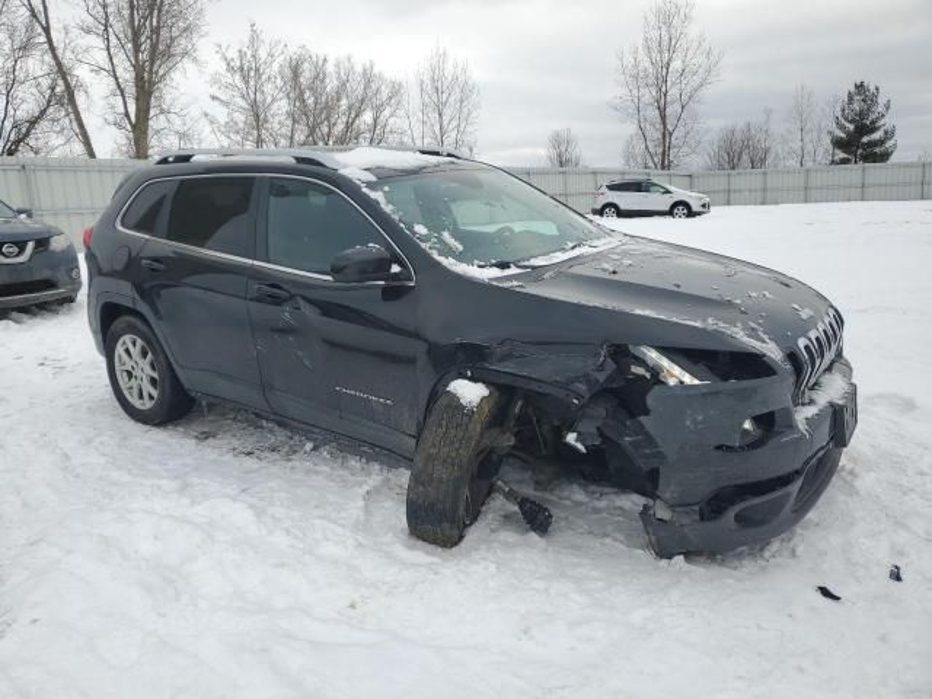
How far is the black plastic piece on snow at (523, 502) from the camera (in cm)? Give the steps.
Endpoints: (498, 479), (546, 534)
Actual span ≈ 32.4 cm
Apparent span = √((546 − 498)² + (534 − 479)²) = 73 px
Focal length ≈ 700 px
Distance = focal length × actual span ÷ apparent span = 700 × 32.4 ÷ 73 = 310.7 cm
